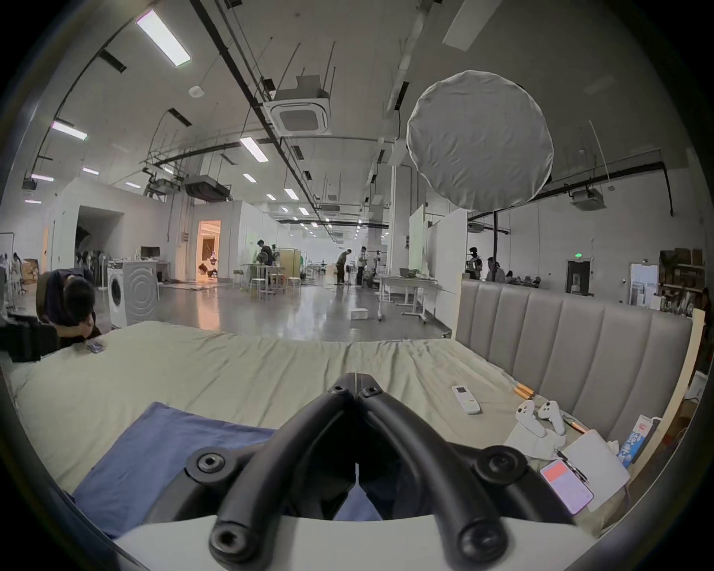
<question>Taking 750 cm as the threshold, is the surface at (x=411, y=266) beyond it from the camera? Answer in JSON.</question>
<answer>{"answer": false}</answer>
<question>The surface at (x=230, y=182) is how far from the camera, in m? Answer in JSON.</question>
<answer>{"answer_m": 6.266}</answer>
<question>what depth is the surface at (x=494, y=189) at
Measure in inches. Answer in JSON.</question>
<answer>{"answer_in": 37.5}</answer>
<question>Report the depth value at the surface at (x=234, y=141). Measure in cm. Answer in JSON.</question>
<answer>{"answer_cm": 418.2}</answer>
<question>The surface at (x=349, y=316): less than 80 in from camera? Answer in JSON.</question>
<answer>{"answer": false}</answer>
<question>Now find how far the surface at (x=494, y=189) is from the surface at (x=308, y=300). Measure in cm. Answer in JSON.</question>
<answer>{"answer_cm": 442.1}</answer>
